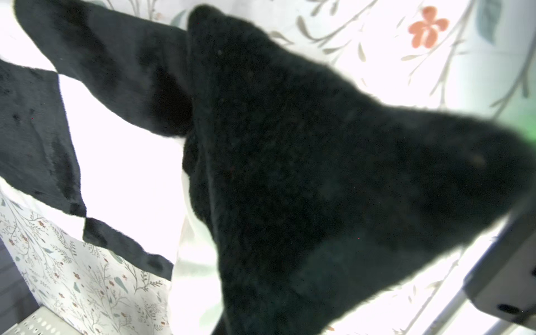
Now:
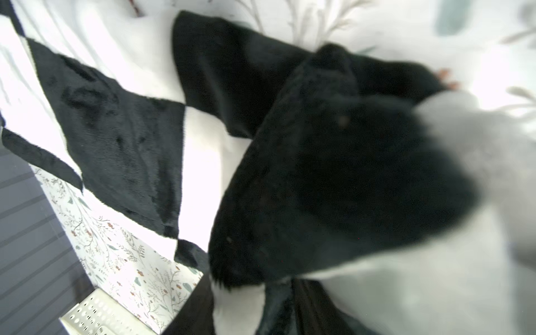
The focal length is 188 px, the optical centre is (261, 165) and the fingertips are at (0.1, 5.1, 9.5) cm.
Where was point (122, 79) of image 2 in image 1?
[1, 51]
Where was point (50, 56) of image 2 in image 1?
out of view
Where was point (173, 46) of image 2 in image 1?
[16, 13]
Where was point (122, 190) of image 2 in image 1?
[22, 166]
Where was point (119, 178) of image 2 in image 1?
[17, 154]
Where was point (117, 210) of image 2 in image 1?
[26, 192]
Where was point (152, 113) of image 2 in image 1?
[33, 84]
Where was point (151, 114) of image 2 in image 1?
[33, 85]
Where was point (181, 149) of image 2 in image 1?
[65, 117]
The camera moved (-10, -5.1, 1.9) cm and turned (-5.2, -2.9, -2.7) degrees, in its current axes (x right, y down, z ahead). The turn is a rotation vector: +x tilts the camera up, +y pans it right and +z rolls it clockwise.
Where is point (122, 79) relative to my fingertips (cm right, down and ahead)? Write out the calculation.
Same point in image 1: (1, 51)
Lens distortion: small, but non-square pixels can throw off triangulation
Depth ≈ 11.6 cm
Right of the camera ≈ -8.6 cm
Down from the camera ≈ -4.9 cm
From the fingertips = (right, down, depth) - fingertips = (-8.6, -4.9, 11.6) - (0.1, 5.1, 9.5) = (-8.7, -10.0, 2.1) cm
Between the fingers? no
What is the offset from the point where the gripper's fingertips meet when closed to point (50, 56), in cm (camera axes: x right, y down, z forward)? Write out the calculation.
Same point in image 1: out of view, so can't triangulate
Depth ≈ 14.3 cm
Right of the camera ≈ -16.1 cm
Down from the camera ≈ -7.7 cm
From the fingertips = (right, down, depth) - fingertips = (-16.1, -7.7, 14.3) - (0.1, 5.1, 9.5) = (-16.2, -12.8, 4.8) cm
Between the fingers? no
